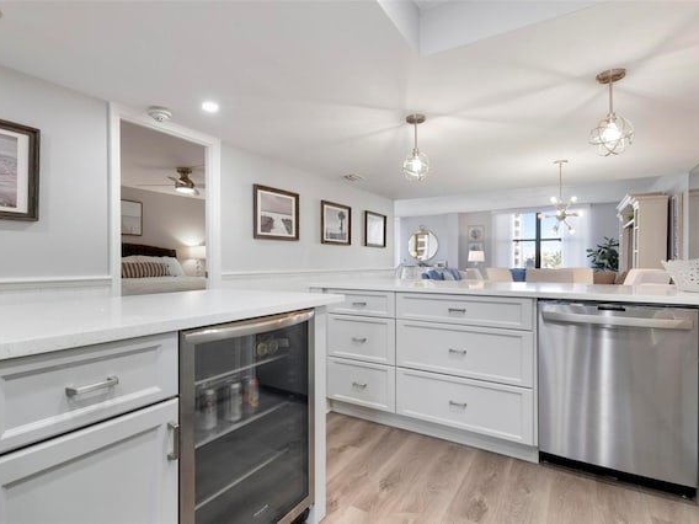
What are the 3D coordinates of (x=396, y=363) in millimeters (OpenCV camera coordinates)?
(296, 641, 2396)

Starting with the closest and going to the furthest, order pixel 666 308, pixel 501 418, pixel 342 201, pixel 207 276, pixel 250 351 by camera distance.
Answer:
1. pixel 250 351
2. pixel 666 308
3. pixel 501 418
4. pixel 207 276
5. pixel 342 201

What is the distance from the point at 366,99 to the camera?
2245mm

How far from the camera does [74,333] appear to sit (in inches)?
30.6

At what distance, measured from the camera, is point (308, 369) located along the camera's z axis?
1.46 m

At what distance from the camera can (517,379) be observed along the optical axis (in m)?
2.04

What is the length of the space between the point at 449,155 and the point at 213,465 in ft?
10.3

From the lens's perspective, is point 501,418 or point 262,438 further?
point 501,418

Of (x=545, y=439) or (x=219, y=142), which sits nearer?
(x=545, y=439)

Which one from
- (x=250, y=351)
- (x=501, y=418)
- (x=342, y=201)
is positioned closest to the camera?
(x=250, y=351)

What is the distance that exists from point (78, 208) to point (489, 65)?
89.9 inches

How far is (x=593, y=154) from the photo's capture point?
142 inches

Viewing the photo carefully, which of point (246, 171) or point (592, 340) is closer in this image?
point (592, 340)

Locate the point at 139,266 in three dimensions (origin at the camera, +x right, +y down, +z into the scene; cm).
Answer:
(-292, 6, 518)

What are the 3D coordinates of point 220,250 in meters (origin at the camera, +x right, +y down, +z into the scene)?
(-1.00, -0.09, 2.91)

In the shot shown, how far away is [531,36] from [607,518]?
2060 millimetres

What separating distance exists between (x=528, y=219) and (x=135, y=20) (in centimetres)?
927

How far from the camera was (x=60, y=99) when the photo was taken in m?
1.97

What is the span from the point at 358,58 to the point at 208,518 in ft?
6.23

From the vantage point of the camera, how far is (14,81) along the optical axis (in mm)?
1807

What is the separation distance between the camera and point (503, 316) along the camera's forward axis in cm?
208

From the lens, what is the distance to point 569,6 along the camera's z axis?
148 cm

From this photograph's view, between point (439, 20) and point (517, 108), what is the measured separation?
0.97 m
